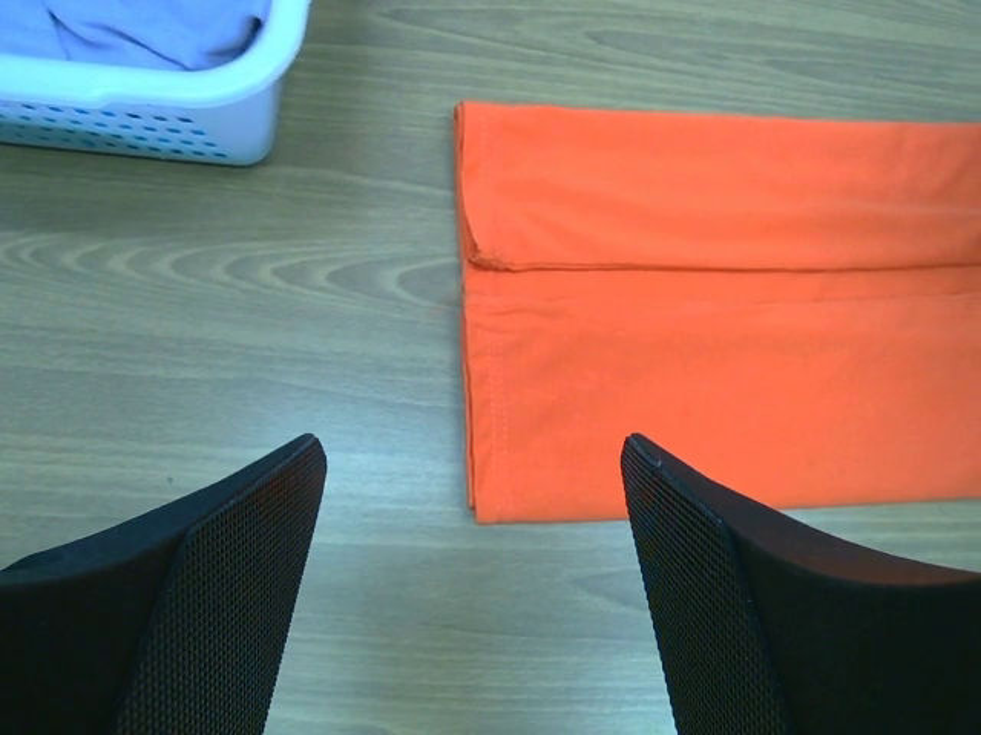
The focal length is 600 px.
(1) How far ahead along the tool axis is the basket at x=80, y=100 from the TCP? Roughly is fine.
Solution: About 12 cm
(2) What distance is the orange cloth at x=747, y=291 from the robot's fingertips? Roughly is fine.
Solution: About 24 cm
(3) sideways offset the basket vs gripper
Roughly is fine.
Solution: Left 14 cm
